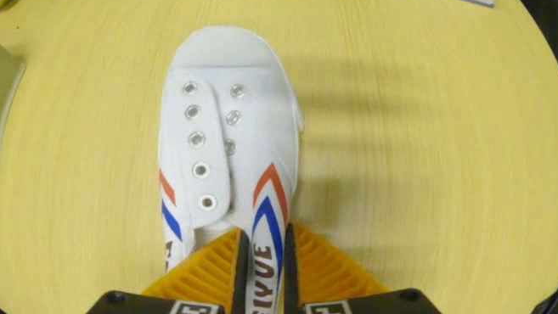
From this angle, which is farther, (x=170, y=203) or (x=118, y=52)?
(x=118, y=52)

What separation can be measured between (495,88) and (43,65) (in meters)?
0.509

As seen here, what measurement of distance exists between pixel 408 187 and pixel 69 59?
352 millimetres

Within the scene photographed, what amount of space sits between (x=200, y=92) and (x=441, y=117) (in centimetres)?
19.6

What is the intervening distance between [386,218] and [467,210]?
8.3cm

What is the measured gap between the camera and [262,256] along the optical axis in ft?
0.446

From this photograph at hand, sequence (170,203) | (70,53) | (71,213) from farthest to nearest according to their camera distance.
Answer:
(70,53) > (71,213) > (170,203)

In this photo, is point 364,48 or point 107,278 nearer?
point 107,278

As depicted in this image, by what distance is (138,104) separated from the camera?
19.9 centimetres

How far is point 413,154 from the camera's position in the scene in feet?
0.647

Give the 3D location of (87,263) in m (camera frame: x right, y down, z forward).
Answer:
(-0.151, 0.108, 0.164)

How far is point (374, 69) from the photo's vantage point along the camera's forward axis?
0.702 ft

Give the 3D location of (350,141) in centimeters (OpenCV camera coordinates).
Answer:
(5.3, -1.2, 19.7)

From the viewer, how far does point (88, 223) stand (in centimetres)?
17.3

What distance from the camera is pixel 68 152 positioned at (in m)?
0.186

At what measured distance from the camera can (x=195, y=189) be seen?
0.477 feet

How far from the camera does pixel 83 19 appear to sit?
8.80 inches

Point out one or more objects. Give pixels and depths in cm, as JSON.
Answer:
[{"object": "white canvas shoe", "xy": [228, 135], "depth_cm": 15.6}, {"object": "pale wooden table", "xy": [436, 151], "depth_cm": 19.9}]
